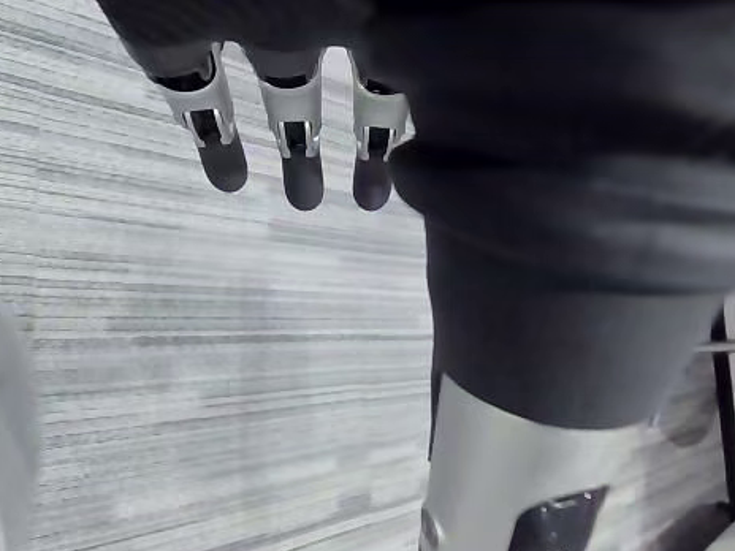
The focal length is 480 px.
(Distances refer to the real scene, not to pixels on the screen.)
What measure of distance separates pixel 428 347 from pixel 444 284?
0.79 meters

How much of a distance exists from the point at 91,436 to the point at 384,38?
599 mm

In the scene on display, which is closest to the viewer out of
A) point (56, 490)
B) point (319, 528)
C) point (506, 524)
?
point (506, 524)

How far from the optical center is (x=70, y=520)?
1.707 feet

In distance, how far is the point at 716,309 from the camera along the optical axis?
0.07 m

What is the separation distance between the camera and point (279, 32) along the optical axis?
7.5 centimetres

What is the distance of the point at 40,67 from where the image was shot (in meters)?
0.54

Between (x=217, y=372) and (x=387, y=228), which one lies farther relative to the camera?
(x=387, y=228)

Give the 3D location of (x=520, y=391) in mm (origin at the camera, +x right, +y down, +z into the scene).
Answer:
(23, 17, 70)

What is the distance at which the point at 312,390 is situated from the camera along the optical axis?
2.303 ft

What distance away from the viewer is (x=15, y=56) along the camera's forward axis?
0.53m

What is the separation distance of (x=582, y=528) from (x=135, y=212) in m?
0.60

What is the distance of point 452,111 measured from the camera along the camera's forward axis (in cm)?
6.2

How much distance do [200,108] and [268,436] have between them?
590 millimetres

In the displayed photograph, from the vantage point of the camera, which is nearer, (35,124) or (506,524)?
(506,524)

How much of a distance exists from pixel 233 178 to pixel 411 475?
731mm

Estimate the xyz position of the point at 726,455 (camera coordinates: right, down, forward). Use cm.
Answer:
(127.2, 63.8, 162.8)

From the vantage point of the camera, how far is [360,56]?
2.65 inches

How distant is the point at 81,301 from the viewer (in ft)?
1.78

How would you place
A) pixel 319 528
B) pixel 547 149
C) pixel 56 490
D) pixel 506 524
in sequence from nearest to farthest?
1. pixel 547 149
2. pixel 506 524
3. pixel 56 490
4. pixel 319 528

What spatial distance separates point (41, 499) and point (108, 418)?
0.302 ft

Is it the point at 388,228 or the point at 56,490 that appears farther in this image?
the point at 388,228

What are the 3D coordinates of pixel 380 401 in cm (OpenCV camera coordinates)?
(2.2, 20.3, 77.1)
